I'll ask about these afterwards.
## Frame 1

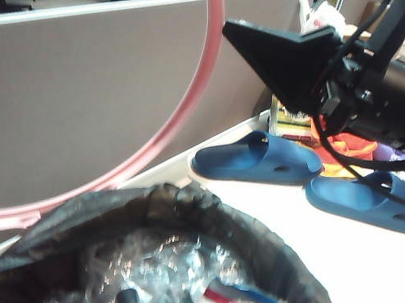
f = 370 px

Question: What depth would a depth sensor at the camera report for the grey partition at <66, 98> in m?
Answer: 0.487 meters.

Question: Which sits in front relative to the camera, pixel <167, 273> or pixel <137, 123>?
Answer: Pixel <167, 273>.

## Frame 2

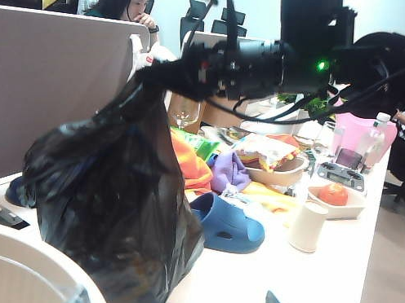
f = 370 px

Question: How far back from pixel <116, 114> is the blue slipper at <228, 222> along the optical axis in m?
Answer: 0.347 meters.

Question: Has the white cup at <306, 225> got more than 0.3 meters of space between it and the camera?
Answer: Yes.

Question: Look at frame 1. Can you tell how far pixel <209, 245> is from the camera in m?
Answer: 0.324 meters.

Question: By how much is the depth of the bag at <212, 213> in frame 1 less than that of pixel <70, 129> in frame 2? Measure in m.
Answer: 0.071 meters.

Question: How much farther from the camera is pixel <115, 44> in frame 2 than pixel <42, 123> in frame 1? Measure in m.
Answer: 0.374 meters.

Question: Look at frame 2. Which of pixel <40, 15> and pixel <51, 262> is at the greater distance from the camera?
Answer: Pixel <40, 15>.

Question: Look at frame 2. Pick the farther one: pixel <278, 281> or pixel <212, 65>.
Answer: Pixel <278, 281>.

